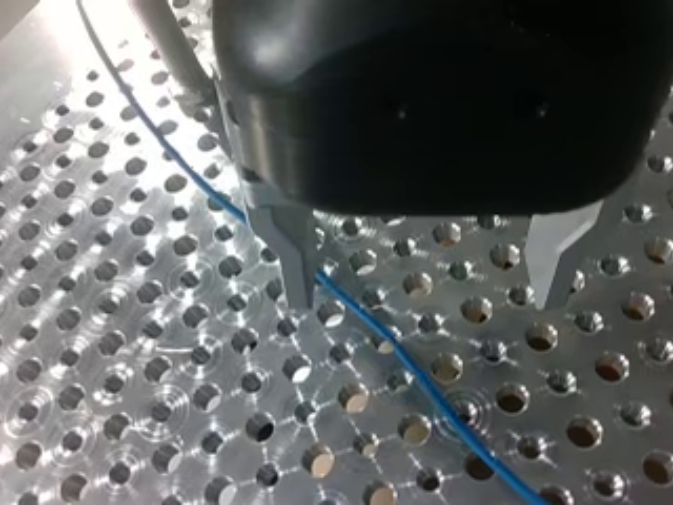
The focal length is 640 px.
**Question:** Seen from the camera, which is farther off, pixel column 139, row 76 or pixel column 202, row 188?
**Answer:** pixel column 139, row 76

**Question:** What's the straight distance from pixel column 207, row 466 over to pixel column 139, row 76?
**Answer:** approx. 16.6 cm

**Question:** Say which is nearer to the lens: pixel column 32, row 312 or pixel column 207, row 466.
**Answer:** pixel column 207, row 466

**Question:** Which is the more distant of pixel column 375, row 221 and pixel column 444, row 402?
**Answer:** pixel column 375, row 221

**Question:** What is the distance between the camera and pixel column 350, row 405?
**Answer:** approx. 18.5 cm

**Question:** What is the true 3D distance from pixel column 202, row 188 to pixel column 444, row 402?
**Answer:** approx. 11.8 cm

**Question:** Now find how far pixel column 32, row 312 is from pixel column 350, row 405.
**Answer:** approx. 11.7 cm

